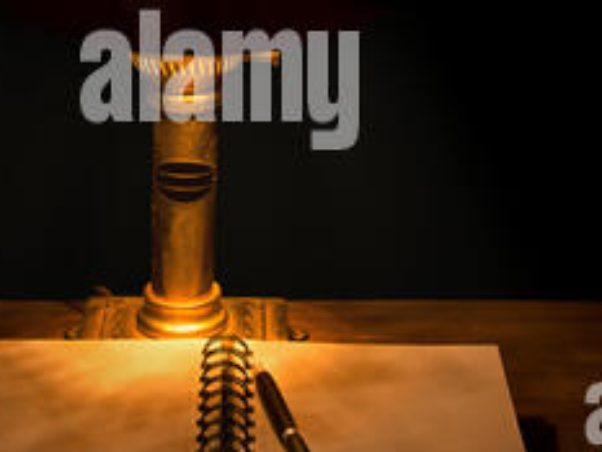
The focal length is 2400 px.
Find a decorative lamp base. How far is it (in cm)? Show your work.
Pixel: (143, 326)
Opposite edges: (71, 331), (306, 337)
Apparent size = sqrt((306 - 71)^2 + (337 - 331)^2) = 235 px
Real size: about 15.3 cm
Distance = focal length * real size / apparent size = 2400 * 15.3 / 235 = 156.3 cm
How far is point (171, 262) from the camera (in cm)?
152.1
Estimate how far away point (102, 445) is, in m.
1.381
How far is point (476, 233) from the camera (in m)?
1.778
